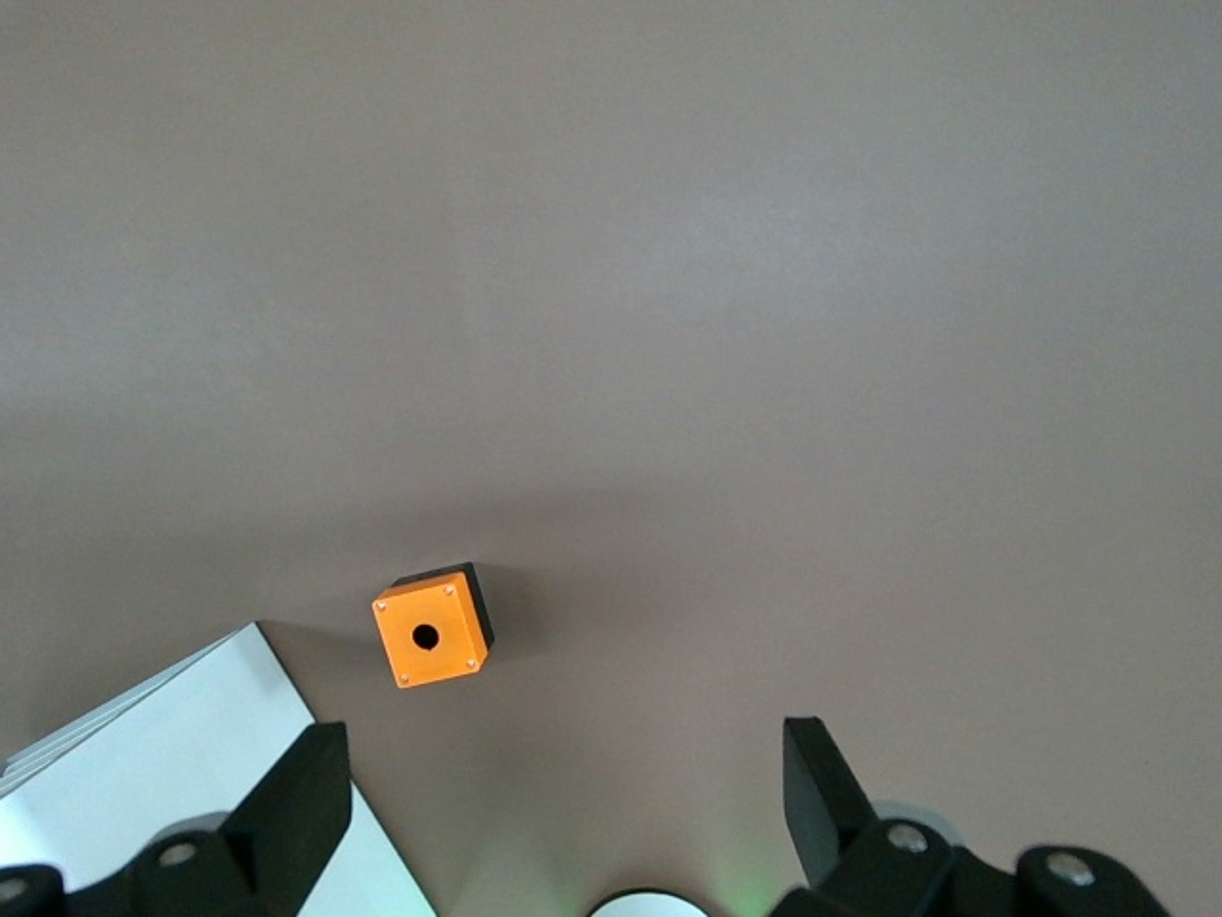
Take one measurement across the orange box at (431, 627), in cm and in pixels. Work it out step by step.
Physical size: about 8.7 cm
Edges: (383, 641), (486, 612)
Size in pixels = sqrt((486 - 383)^2 + (641 - 612)^2) = 107 px
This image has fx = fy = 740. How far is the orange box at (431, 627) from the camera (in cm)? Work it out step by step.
Depth = focal length * physical size / size in pixels = 740 * 8.7 / 107 = 60.2 cm
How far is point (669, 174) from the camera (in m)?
0.593
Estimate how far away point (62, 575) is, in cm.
67.3
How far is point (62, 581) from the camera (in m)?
0.673
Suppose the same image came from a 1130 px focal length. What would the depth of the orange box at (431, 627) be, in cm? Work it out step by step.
Depth = focal length * physical size / size in pixels = 1130 * 8.7 / 107 = 91.9 cm
